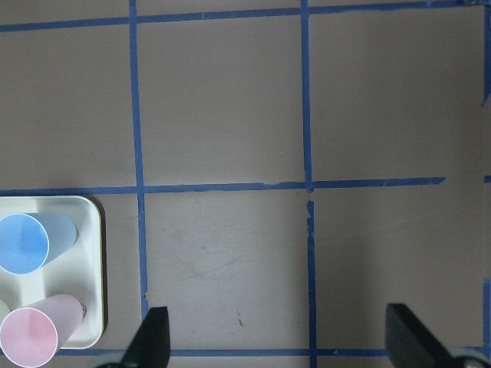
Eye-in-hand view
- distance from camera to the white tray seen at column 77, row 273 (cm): 51.2
